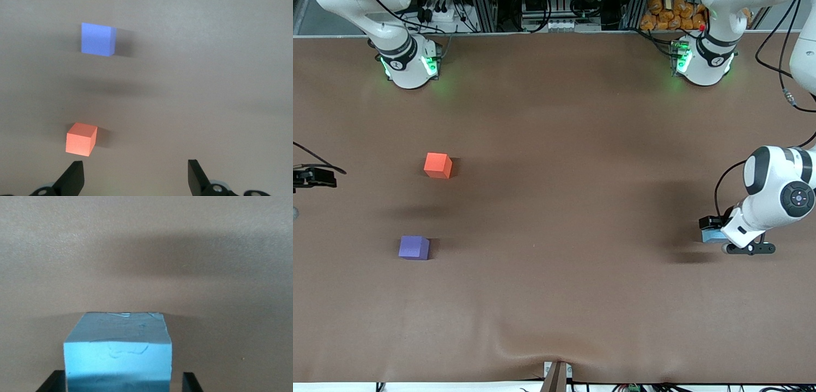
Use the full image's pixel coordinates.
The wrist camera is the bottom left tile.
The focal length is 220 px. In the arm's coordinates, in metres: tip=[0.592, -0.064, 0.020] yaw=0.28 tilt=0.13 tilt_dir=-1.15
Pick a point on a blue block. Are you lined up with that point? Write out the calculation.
Blue block: pixel (118, 375)
Where the gripper would land: (123, 387)
Gap right in the picture ≈ -0.001 m
Gap up in the picture ≈ 0.032 m
Picture right, in the arm's axes = (cos(yaw), sin(yaw)) = (cos(0.28), sin(0.28)) = (0.961, 0.276)
Picture up, in the arm's axes = (-sin(yaw), cos(yaw)) = (-0.276, 0.961)
Move = gap right × picture right + gap up × picture up = -0.001 × (0.961, 0.276) + 0.032 × (-0.276, 0.961) = (-0.010, 0.030) m
Goal = tip + move = (0.592, -0.064) + (-0.010, 0.030) = (0.582, -0.034) m
Distance to move = √((-0.010)² + 0.030²) = 0.032 m
Lined up (within 0.02 m)? 0.032 ≥ 0.02, so no
